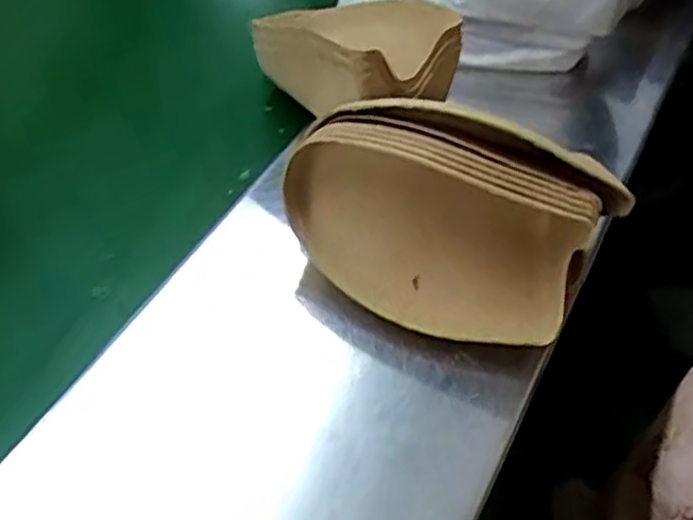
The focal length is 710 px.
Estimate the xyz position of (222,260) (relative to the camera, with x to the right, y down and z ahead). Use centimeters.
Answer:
(-8.8, 0.0, 50.8)

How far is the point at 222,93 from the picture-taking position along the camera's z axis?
882 mm

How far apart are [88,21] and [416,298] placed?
92.6cm

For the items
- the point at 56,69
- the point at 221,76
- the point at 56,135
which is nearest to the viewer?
the point at 221,76

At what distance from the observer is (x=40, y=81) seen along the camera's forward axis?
1268 millimetres

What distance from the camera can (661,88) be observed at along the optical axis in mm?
591

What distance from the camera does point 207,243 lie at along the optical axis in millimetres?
490

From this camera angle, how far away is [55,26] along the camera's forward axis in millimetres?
1102

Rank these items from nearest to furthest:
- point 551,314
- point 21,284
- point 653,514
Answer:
point 551,314 < point 21,284 < point 653,514

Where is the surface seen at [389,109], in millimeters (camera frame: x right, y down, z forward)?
(25, -88, 416)

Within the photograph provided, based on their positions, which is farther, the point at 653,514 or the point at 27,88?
the point at 27,88

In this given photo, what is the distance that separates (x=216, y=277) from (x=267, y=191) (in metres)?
0.07

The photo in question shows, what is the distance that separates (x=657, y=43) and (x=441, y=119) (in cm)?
29.6

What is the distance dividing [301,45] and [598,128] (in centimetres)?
25.1

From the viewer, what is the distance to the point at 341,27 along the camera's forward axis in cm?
55.8

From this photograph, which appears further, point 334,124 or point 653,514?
point 653,514

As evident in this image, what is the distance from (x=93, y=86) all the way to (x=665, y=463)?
120.0 centimetres

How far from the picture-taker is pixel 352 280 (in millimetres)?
442

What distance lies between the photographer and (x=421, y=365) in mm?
436

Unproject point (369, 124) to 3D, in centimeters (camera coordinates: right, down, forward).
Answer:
(1.3, -7.8, 41.2)

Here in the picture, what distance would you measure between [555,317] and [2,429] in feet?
1.15

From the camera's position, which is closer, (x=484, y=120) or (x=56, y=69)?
(x=484, y=120)

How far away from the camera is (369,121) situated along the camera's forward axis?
1.361 ft
